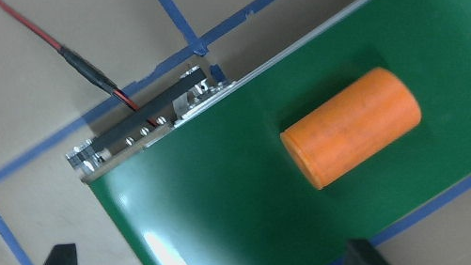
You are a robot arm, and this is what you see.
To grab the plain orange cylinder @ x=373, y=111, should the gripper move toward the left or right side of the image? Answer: right
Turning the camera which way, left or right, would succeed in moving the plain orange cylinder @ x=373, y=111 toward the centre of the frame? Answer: right
